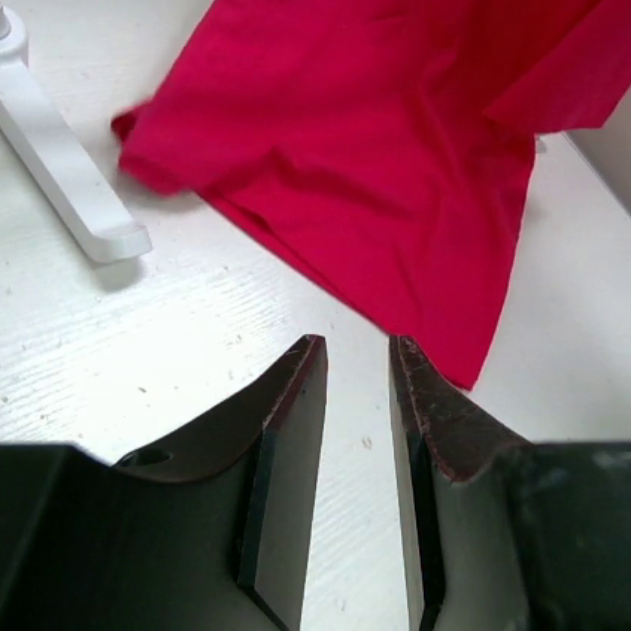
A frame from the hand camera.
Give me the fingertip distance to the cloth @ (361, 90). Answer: roughly 446 mm
